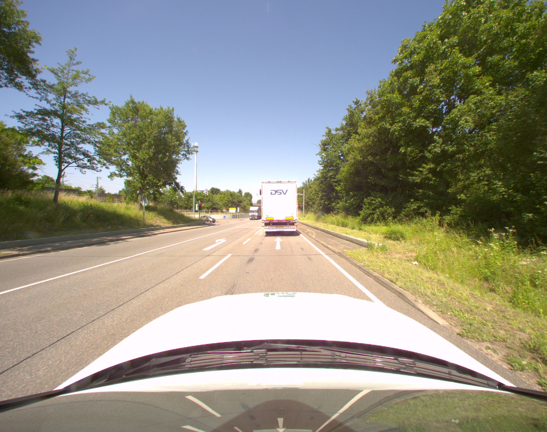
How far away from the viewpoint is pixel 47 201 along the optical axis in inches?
591

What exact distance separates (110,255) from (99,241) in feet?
15.1

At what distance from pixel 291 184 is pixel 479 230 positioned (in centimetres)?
1012

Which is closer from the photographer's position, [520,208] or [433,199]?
[520,208]

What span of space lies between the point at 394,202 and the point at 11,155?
109ft

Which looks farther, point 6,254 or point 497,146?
point 6,254

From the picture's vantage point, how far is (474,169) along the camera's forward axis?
7674 millimetres

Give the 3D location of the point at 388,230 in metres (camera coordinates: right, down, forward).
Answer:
(5.78, 0.79, 10.60)

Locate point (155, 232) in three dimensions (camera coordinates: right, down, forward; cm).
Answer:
(-1020, 151, 1710)

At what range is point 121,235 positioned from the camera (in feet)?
48.5

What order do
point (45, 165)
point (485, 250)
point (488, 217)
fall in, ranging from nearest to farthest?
point (485, 250), point (488, 217), point (45, 165)

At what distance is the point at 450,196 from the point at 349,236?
4.60 metres

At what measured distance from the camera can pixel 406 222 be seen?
1169cm

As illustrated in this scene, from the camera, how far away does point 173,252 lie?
8.95 meters

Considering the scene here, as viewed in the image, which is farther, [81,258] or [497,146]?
[81,258]

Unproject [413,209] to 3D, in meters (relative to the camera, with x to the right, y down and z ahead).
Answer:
(8.19, -0.32, 12.27)

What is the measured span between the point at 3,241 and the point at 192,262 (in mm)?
10350

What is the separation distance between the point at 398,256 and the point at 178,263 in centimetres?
768

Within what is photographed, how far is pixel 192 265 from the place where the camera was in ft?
20.8

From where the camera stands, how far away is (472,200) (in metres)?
7.61

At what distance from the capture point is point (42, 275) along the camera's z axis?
5.48 m

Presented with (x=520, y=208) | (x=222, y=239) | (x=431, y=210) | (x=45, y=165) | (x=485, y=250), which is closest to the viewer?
(x=485, y=250)

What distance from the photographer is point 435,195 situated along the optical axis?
35.3ft
